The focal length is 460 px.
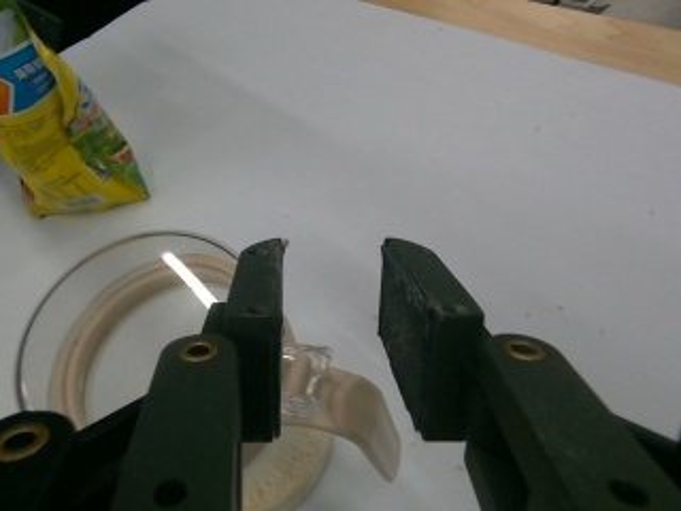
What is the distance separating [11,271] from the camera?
30.5cm

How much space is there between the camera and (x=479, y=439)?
75 millimetres

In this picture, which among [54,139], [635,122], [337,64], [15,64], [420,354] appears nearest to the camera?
[420,354]

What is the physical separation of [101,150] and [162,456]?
295mm

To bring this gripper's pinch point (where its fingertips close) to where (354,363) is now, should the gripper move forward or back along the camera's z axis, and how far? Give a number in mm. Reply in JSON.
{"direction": "forward", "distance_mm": 117}

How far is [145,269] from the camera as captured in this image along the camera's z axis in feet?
0.941

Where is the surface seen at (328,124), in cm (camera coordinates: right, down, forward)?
(-0.9, -9.6, 34.1)

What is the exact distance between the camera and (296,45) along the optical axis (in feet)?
1.361

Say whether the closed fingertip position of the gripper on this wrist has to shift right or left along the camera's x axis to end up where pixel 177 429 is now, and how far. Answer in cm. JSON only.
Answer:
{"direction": "left", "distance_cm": 1.8}

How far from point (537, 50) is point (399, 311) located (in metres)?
0.331

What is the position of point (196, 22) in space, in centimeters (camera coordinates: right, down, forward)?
(-15.3, -24.9, 47.8)

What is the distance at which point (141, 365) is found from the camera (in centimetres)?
24.6

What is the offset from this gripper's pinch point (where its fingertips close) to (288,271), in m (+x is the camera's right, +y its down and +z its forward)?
(-0.029, 0.003, 0.156)

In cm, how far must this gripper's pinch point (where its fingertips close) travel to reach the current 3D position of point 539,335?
14.9

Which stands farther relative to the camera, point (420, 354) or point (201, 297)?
point (201, 297)

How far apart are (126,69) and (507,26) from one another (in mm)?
358

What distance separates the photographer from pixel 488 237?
0.261 meters

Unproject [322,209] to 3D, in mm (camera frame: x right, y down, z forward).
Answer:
(-12, -29, 292)

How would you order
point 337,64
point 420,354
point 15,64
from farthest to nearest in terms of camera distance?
point 337,64, point 15,64, point 420,354

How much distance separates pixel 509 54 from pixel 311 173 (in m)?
0.176

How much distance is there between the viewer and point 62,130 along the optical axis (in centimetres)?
26.2

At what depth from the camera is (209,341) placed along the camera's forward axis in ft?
0.238

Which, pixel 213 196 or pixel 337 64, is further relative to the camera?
pixel 337 64

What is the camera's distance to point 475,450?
0.251 feet

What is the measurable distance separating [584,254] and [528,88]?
0.140 metres

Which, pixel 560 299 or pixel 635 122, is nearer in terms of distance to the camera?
pixel 560 299

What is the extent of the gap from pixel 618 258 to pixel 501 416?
21.2 centimetres
